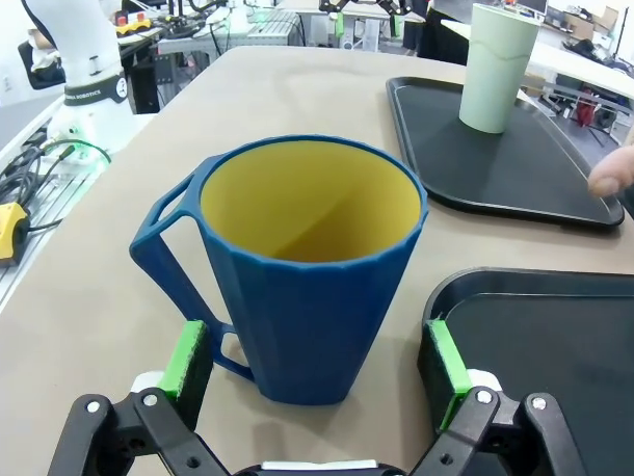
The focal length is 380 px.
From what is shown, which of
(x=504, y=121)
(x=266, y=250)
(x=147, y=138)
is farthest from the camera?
(x=504, y=121)

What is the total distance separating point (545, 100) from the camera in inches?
127.56

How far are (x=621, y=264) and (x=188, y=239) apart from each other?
395mm

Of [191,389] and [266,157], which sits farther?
[266,157]

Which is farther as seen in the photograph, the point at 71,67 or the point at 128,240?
the point at 71,67

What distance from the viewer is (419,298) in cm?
24.4

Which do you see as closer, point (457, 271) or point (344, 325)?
point (344, 325)

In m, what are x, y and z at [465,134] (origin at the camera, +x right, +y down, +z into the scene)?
(0.187, -0.131, 0.439)

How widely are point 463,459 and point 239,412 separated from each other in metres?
0.14

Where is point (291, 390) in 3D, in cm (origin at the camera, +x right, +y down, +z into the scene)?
(-1.2, 7.2, 16.7)

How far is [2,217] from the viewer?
0.40 metres

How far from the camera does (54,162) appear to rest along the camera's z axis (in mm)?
545

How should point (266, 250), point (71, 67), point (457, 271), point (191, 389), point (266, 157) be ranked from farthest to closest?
point (71, 67), point (457, 271), point (266, 250), point (266, 157), point (191, 389)

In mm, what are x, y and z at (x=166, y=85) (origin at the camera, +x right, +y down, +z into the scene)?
(-787, -801, 1759)

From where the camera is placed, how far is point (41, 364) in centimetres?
18.8

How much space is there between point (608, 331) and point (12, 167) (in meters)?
0.92

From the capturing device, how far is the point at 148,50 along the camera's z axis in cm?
157.2

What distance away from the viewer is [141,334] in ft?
0.70

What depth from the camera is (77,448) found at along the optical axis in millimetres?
68

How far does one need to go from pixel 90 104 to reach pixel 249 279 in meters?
0.64

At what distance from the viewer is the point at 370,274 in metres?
0.10

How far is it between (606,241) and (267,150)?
350 mm

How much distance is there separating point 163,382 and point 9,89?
134.81 inches
